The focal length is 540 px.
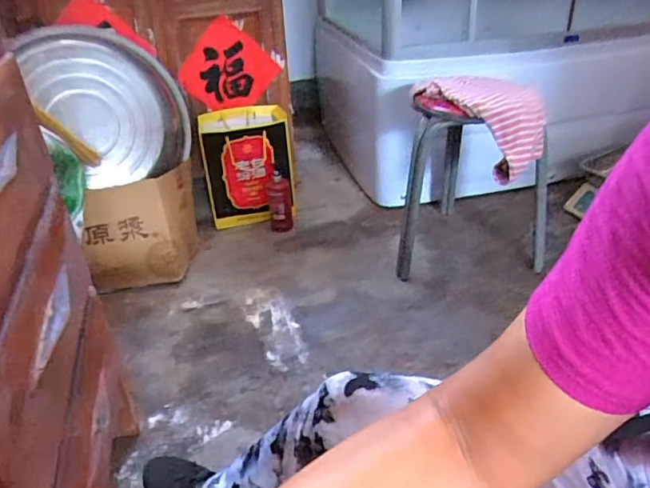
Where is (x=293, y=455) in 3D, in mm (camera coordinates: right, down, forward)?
(-36, 244, 628)

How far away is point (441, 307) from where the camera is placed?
1.311m

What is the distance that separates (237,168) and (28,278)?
937 millimetres

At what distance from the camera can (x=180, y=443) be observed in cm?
100.6

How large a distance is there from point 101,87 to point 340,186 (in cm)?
80.4

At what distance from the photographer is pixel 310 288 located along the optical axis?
137.3 cm

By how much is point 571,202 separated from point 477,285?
17.14 inches

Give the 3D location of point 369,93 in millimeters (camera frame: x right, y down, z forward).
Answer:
(147, -495, 1785)

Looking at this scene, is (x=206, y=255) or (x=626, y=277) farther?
(x=206, y=255)

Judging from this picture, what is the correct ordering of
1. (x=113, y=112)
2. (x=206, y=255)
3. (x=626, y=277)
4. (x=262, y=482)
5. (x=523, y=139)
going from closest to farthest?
(x=626, y=277)
(x=262, y=482)
(x=523, y=139)
(x=113, y=112)
(x=206, y=255)

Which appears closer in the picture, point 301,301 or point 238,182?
point 301,301

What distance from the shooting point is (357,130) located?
6.176 feet

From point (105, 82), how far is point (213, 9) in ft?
1.158

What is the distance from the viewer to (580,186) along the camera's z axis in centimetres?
157.5

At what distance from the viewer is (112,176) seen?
4.351 feet

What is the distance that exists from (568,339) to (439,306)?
3.425 feet

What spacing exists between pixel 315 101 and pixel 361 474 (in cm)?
186.8

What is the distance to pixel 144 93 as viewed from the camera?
1328mm

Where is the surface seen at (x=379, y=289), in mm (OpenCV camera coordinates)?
(138, 114, 1377)

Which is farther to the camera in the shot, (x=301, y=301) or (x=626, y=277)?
(x=301, y=301)

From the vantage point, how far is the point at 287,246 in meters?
1.524

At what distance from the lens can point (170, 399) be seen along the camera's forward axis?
109.0 centimetres

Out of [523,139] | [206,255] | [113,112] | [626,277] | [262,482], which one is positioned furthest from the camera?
[206,255]
